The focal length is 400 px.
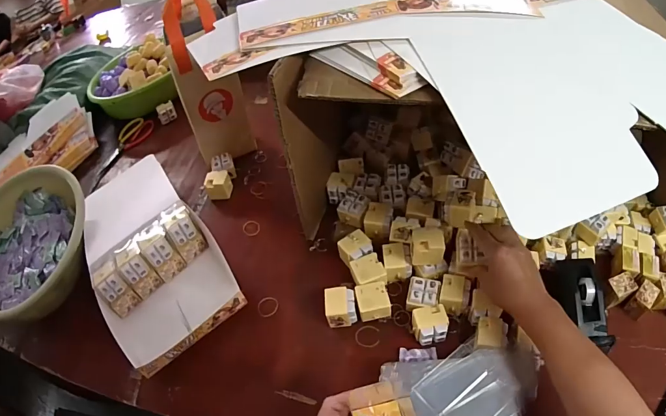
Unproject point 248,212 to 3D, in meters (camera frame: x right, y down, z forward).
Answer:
(-0.154, 0.006, 0.719)

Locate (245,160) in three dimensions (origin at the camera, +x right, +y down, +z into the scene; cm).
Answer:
(-18.1, -9.7, 80.1)

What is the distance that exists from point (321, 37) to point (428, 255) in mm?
324

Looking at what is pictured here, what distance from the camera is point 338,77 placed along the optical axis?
448mm

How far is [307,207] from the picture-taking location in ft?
2.082

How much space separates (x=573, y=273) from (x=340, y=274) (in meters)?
0.361

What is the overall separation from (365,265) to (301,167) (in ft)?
0.557

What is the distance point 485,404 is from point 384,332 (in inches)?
6.99

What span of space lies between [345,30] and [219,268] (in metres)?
0.401

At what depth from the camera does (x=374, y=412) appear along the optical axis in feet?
1.162

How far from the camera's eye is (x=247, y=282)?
623 mm

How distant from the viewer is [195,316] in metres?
0.570

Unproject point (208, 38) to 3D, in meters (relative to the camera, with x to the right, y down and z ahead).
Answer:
(-0.186, -0.238, 0.514)

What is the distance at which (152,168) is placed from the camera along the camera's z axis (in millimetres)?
762

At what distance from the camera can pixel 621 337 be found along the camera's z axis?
18.59 inches

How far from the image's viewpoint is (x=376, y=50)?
445 mm

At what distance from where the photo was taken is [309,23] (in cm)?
46.9
